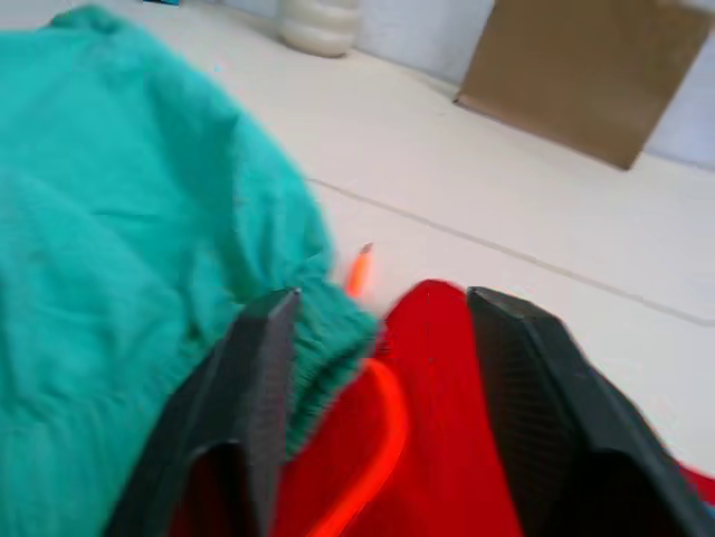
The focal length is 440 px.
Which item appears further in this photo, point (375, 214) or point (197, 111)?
point (375, 214)

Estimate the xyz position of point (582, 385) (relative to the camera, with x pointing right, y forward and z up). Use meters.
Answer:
(0.032, 0.063, -0.017)

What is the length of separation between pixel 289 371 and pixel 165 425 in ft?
0.091

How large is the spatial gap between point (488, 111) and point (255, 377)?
0.529m

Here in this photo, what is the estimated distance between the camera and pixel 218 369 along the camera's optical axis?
0.218 ft

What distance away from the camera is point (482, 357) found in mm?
91

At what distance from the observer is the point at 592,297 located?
25.2 cm

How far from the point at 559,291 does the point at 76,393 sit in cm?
23.3

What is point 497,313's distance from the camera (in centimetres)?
8.3

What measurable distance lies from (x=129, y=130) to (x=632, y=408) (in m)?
0.207

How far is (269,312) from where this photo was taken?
7.8 cm

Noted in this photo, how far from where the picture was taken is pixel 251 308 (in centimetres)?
8.0

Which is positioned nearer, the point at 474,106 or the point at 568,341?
the point at 568,341

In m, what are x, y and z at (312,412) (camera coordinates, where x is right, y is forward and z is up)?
(-0.010, 0.103, -0.034)

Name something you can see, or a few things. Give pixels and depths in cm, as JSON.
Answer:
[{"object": "waistband", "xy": [323, 336], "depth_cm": 10.5}]

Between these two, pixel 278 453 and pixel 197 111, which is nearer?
pixel 278 453

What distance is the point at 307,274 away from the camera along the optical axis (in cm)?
12.2

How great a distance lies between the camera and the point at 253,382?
6.4cm
